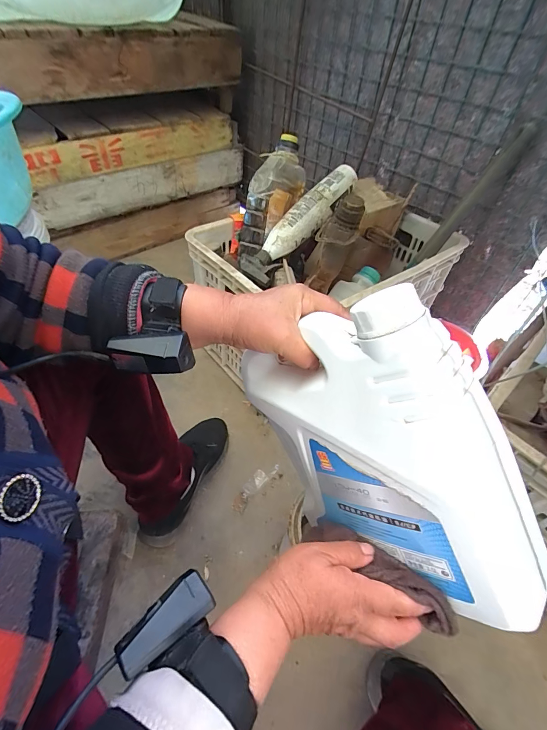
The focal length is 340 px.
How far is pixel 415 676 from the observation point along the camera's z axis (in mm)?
417

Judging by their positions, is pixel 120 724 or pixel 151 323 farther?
pixel 151 323

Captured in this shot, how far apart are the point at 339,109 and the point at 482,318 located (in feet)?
2.028

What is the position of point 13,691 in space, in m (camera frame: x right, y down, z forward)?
(-0.119, 0.150, 0.156)

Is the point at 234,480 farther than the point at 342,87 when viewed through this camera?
No

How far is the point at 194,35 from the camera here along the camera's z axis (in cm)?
92.2

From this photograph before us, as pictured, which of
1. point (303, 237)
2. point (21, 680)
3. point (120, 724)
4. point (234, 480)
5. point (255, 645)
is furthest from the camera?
point (303, 237)

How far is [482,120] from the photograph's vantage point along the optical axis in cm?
66.2

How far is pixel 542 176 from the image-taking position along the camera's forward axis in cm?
63.6

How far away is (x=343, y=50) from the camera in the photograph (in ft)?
2.661

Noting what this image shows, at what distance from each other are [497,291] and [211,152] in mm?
893

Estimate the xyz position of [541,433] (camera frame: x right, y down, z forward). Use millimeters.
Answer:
(411, 106, 521)

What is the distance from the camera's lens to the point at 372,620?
0.278 m

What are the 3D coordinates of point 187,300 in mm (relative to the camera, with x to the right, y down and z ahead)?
(-77, -58, 303)

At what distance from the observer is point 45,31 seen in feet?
2.267

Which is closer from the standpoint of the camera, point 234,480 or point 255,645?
point 255,645

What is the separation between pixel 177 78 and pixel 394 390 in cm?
103.0

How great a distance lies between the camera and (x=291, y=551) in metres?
0.294

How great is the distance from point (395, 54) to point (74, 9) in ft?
2.196

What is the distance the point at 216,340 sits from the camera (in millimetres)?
320

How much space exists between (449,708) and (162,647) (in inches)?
13.83

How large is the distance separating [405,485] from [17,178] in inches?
23.92

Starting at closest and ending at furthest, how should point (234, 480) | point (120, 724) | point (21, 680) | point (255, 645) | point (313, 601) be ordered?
point (21, 680), point (120, 724), point (255, 645), point (313, 601), point (234, 480)
